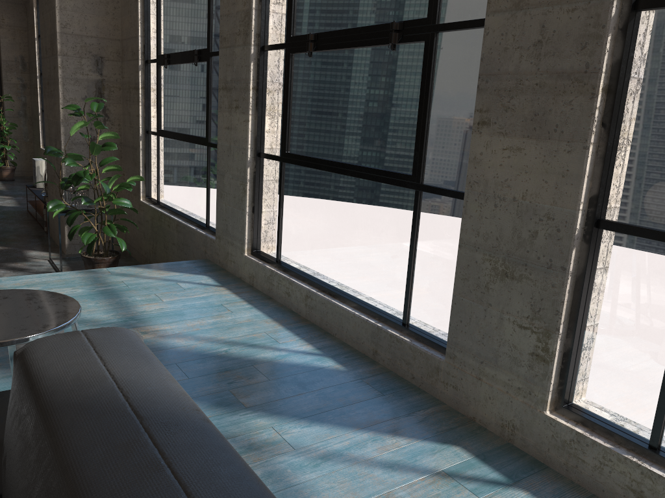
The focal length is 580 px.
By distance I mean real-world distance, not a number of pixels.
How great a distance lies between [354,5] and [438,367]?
66.0 inches

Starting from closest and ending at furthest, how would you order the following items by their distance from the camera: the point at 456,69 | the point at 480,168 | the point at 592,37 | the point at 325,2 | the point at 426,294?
the point at 592,37 → the point at 480,168 → the point at 456,69 → the point at 426,294 → the point at 325,2

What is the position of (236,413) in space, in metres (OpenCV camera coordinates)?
(-0.35, 0.60, 2.09)

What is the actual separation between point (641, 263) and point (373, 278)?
126 cm

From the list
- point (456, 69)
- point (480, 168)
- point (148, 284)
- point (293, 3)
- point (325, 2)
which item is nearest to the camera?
point (480, 168)

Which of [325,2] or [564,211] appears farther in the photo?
[325,2]

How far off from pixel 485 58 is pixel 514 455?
136 cm

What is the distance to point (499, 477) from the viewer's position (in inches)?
71.5

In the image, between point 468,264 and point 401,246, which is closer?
point 468,264

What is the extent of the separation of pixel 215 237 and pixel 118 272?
72 cm

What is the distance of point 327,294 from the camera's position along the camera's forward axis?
2.99 m

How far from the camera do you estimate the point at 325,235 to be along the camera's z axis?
119 inches

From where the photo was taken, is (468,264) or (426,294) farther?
(426,294)

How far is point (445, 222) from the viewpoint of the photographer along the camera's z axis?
229 cm

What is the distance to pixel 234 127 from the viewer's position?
365 cm

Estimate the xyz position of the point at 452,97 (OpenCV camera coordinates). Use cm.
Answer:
(46, -58, 221)

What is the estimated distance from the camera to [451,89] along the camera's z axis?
2.22 m

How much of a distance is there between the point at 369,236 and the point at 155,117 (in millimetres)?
3190

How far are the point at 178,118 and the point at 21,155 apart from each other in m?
7.82

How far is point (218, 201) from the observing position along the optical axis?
3.95m

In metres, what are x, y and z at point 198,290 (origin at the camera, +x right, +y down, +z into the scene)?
(-0.80, 0.25, 3.45)

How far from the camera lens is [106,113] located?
5660 millimetres

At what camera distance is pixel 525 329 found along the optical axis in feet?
6.33
